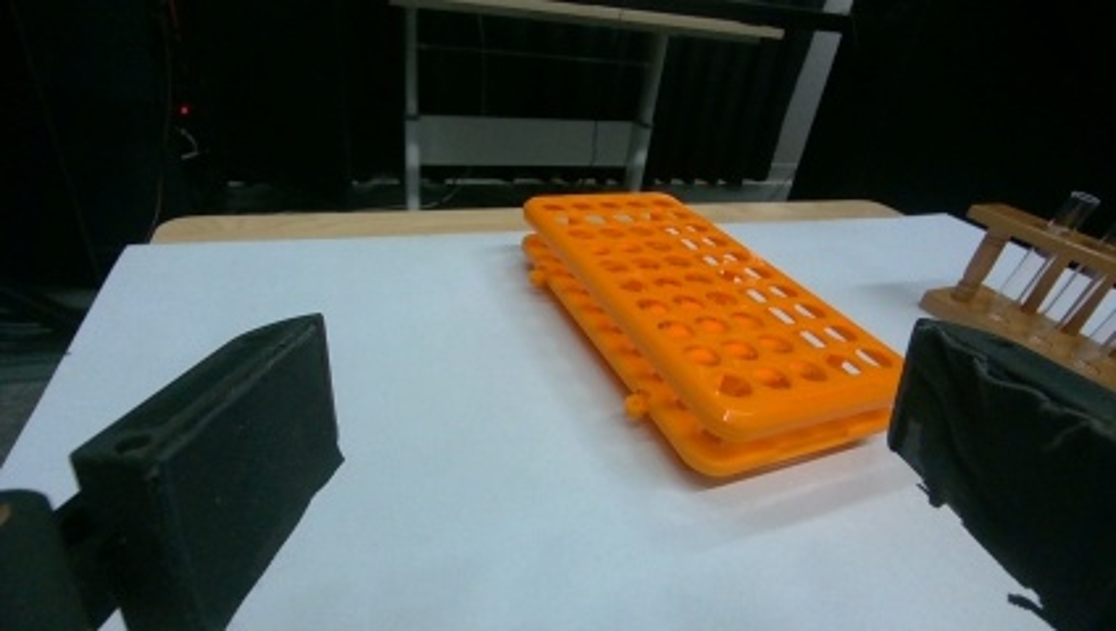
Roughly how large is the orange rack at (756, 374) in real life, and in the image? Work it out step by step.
True span ≈ 22.9 cm
Edge pixels: (528, 220), (841, 443)
Span in the image = √((841 − 528)² + (443 − 220)²) = 384 px
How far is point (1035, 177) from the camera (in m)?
1.044
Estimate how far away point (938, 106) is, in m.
1.218
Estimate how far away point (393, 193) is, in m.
2.078
